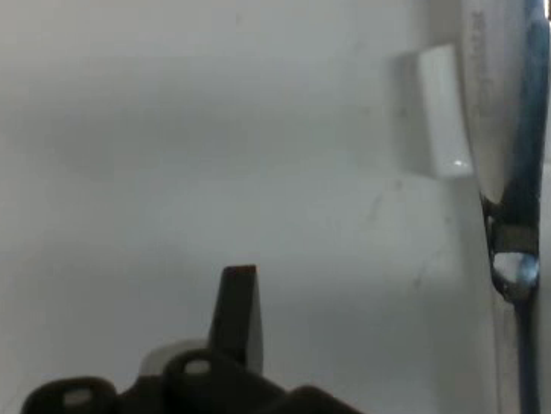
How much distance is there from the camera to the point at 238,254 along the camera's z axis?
0.804 feet

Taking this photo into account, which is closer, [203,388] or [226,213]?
[203,388]

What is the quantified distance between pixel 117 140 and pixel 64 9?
3.9 cm

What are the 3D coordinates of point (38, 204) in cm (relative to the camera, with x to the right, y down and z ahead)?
(-6.5, -0.1, 25.8)

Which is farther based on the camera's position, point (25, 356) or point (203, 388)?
point (25, 356)

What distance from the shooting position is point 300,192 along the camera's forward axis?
24.1 cm

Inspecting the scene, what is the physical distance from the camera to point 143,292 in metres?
0.251

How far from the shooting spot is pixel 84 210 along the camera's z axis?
10.03 inches

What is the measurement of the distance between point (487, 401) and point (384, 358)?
0.091 feet

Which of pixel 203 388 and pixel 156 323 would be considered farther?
pixel 156 323

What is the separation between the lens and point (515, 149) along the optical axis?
0.700 feet

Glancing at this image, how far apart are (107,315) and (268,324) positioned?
45 mm

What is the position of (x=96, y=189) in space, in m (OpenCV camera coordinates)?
(-0.049, -0.005, 0.254)

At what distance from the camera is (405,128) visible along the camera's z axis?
233 mm

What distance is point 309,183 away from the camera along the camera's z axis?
0.240 m

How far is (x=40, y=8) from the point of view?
0.255 m

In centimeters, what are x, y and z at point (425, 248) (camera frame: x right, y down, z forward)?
(3.8, 1.1, 23.4)

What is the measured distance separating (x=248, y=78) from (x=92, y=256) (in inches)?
2.57

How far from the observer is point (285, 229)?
0.242 m

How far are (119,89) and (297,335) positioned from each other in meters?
0.082

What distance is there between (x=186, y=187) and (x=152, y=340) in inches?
1.66
